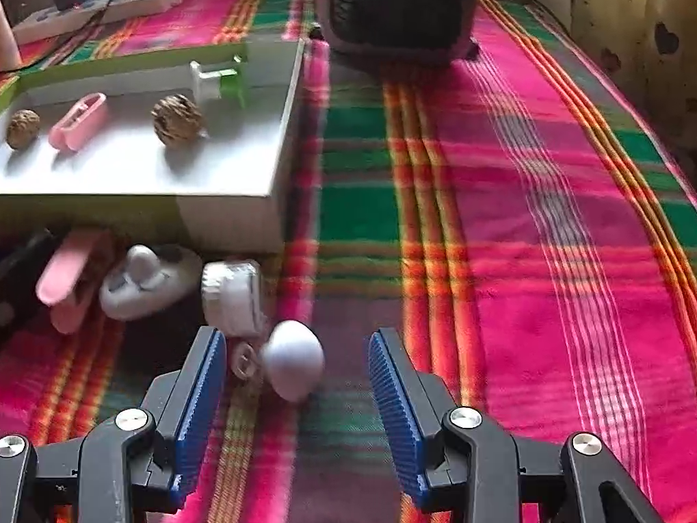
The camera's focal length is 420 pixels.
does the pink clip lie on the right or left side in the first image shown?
left

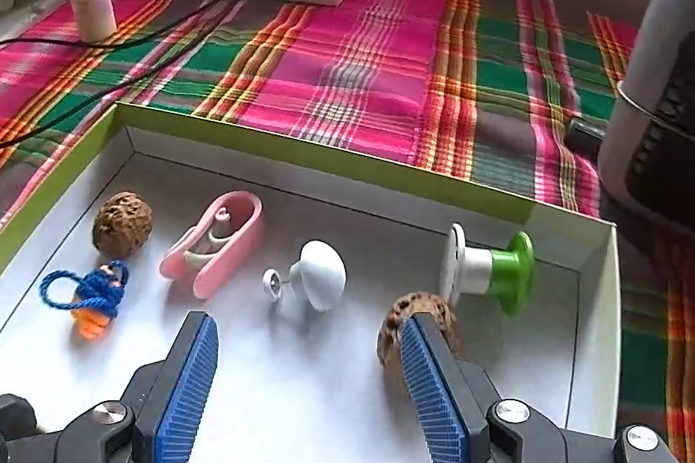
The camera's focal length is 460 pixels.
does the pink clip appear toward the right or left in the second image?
left

